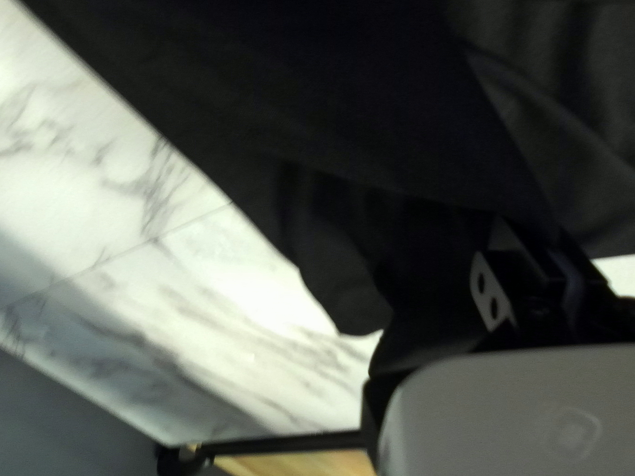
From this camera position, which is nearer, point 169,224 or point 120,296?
point 169,224

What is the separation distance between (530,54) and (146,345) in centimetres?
42.6

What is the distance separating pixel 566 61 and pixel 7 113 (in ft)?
1.03

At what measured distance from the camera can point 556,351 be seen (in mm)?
77

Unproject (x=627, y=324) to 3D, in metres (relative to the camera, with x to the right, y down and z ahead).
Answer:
(0.068, 0.019, 0.104)

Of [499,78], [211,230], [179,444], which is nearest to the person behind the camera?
[499,78]

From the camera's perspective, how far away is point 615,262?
28.0 centimetres

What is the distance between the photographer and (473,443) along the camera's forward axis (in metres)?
0.07

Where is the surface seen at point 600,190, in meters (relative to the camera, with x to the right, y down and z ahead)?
(0.139, -0.023, 0.232)

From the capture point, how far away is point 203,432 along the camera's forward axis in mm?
621

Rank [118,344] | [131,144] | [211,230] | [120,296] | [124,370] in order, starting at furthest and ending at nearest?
[124,370]
[118,344]
[120,296]
[211,230]
[131,144]

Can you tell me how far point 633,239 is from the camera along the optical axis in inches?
9.86

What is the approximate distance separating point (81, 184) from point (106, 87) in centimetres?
10.1

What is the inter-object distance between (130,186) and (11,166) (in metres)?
0.09

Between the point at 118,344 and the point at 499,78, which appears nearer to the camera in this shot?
the point at 499,78

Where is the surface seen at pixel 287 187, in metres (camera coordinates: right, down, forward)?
(-0.018, -0.030, 0.286)

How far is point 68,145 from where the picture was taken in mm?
309

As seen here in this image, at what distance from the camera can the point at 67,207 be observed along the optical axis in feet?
1.16

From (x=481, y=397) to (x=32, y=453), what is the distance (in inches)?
26.18

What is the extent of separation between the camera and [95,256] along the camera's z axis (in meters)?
0.39

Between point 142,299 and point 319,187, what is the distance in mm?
226

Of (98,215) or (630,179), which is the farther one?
(98,215)

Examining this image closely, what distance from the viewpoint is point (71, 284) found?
427 mm
